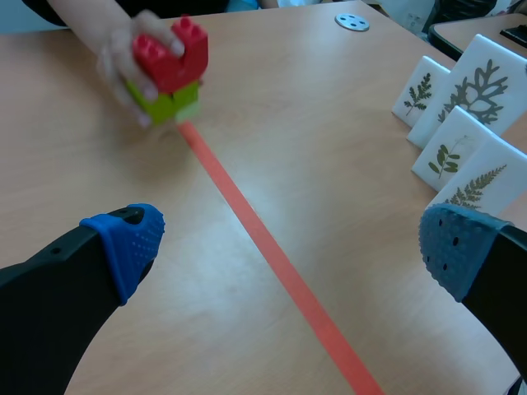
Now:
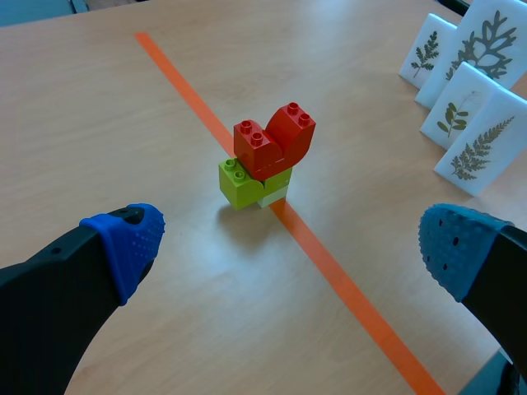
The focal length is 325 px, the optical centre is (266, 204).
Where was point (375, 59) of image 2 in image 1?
[368, 95]
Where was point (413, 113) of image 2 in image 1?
[405, 152]
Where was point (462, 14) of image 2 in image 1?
[455, 59]
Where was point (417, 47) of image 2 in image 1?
[411, 86]
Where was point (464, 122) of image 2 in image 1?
[456, 165]
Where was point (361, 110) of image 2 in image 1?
[353, 145]
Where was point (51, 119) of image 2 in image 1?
[30, 135]
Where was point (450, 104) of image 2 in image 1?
[442, 146]
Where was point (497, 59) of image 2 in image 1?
[489, 106]
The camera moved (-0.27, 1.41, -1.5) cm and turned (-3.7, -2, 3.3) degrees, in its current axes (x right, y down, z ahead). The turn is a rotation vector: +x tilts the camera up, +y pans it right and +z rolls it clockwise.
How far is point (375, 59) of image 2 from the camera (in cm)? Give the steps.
Match in image 1: (368, 95)
Lens distortion: small
Corrected for the turn = (368, 95) rotated by (3.7, 2, -3.3) degrees = (376, 63)
Parallax in y = 63 - 59 = 4 px, too small to triangulate
Estimated depth ≈ 51.0 cm
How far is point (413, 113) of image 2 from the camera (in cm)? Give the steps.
Match in image 1: (405, 152)
Lens distortion: small
Corrected for the turn = (405, 152) rotated by (3.7, 2, -3.3) degrees = (417, 121)
Parallax in y = 121 - 113 = 8 px, too small to triangulate
Estimated depth ≈ 44.6 cm
